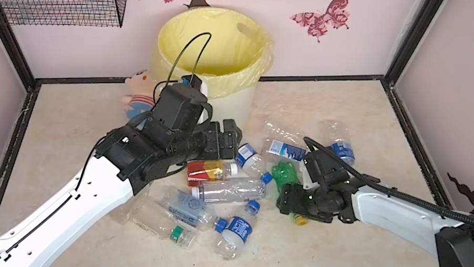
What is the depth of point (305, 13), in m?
1.127
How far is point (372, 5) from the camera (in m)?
1.105
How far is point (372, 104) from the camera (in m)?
1.180
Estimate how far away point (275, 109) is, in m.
1.165
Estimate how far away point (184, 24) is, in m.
1.000
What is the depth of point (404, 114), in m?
1.208
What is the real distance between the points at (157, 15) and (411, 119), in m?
0.841
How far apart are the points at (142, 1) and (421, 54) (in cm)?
84.2
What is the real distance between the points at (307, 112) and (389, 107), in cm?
25.5
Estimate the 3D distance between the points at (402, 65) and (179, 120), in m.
0.965
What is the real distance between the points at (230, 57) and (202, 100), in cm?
54.8
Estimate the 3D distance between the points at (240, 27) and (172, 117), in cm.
54.5
